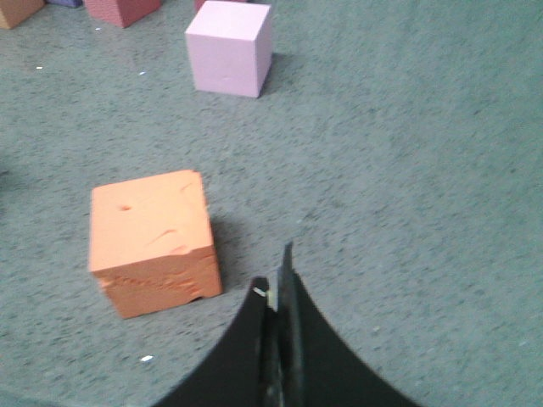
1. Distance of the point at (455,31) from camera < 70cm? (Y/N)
Y
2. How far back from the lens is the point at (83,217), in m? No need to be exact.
0.31m
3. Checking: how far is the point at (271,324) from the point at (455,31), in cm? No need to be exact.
49cm
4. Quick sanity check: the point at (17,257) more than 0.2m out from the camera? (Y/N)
Y
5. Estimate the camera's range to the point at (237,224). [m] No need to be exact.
0.31m
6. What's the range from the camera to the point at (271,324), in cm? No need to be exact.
9cm
